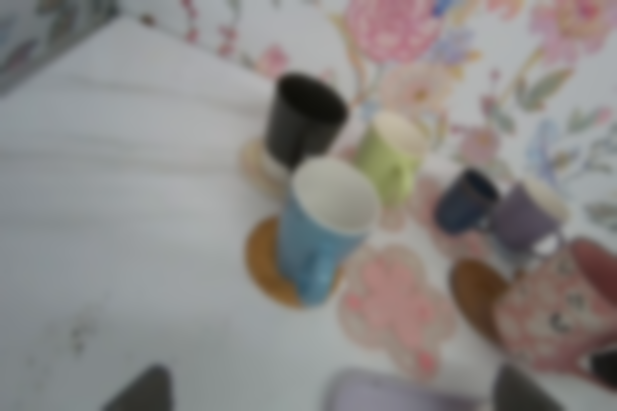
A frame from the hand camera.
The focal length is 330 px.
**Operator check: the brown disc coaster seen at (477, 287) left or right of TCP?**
right

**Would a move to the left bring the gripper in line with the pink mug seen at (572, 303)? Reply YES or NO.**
NO

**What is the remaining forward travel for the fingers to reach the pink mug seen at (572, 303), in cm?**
17.0

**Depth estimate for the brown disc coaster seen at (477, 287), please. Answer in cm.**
44.5

